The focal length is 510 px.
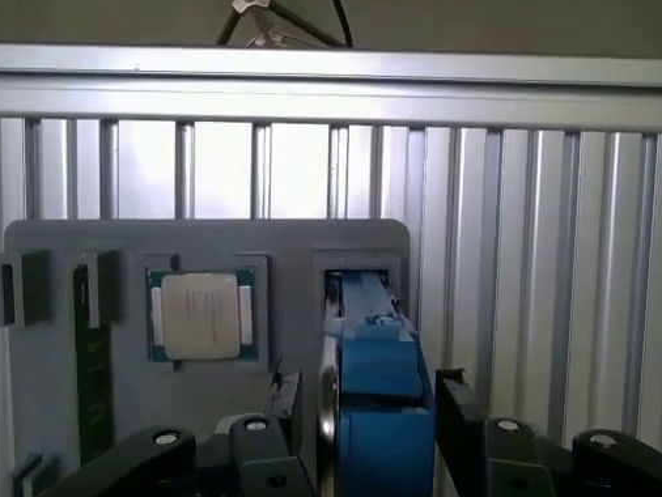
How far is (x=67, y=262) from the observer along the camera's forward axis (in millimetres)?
256

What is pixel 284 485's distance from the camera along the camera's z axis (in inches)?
3.23

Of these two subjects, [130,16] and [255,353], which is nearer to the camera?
[255,353]

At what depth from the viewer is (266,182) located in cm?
26.3

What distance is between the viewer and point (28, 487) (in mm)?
249

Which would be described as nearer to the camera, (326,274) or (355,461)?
(355,461)

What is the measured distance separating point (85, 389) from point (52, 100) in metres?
0.146

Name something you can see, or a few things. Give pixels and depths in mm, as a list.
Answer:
- chip (206, 313): 246 mm

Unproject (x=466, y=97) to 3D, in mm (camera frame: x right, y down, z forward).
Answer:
(69, -77, 259)

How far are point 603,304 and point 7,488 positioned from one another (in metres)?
0.313

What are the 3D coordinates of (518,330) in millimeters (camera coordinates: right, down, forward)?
(99, 43, 270)

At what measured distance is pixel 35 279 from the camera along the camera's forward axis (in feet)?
0.812

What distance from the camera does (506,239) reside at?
0.265m

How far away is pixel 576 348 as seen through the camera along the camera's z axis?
0.271 meters

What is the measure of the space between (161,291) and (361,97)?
5.42 inches

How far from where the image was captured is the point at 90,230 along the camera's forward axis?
256 millimetres

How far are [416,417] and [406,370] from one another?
10 millimetres

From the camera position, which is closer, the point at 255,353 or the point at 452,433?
the point at 452,433
